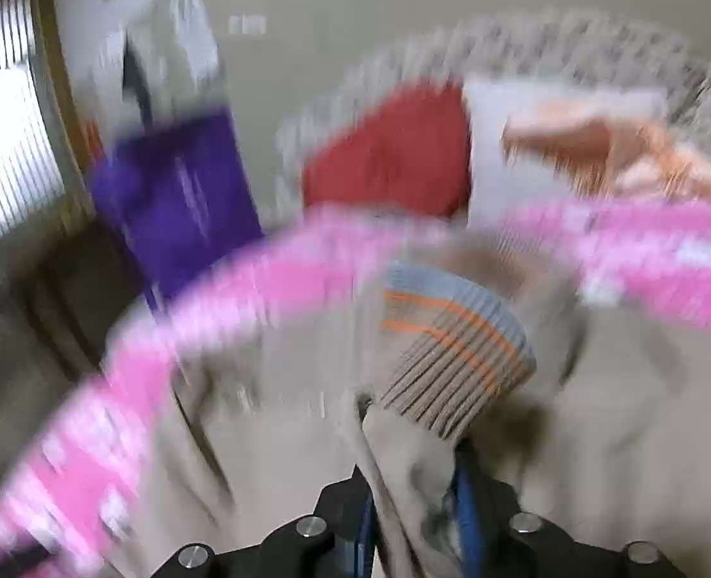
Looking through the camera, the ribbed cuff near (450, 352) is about 108 millimeters away.
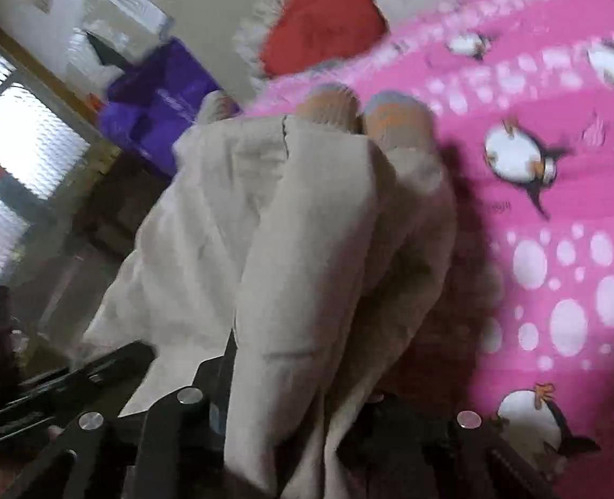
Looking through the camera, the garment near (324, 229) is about 76 millimeters away.
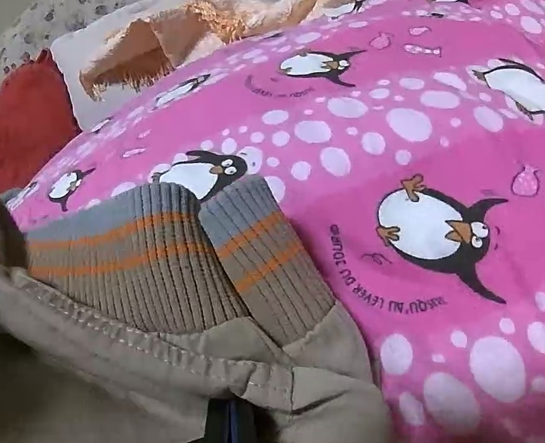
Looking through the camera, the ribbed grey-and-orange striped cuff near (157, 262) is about 125 millimeters away.
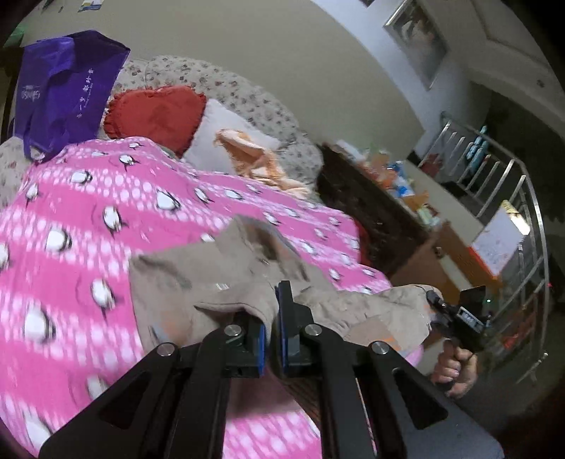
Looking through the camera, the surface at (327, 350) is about 63 millimeters away.
